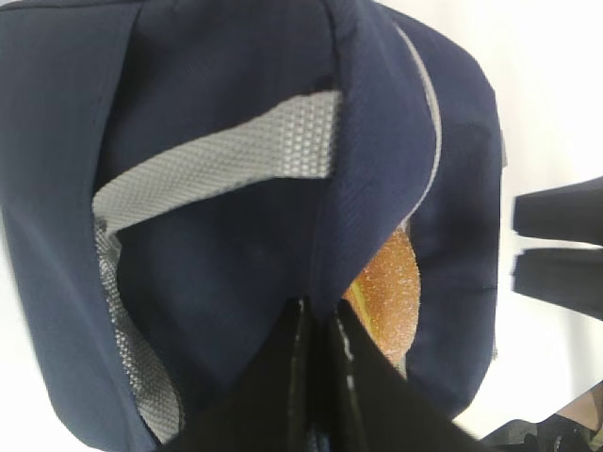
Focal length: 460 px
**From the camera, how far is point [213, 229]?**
12.6 centimeters, roughly.

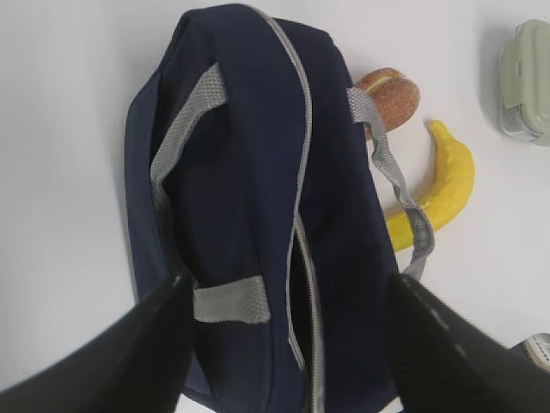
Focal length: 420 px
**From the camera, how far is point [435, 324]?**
8.8 centimeters, roughly.

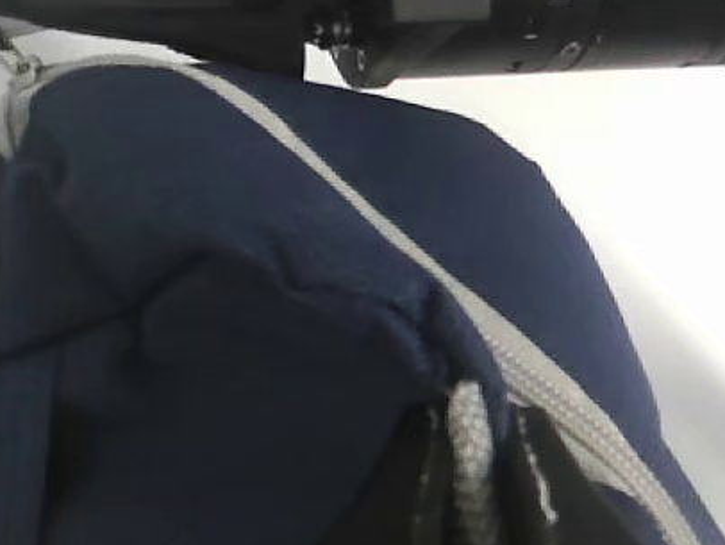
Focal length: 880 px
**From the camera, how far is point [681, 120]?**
55.8 centimeters, roughly.

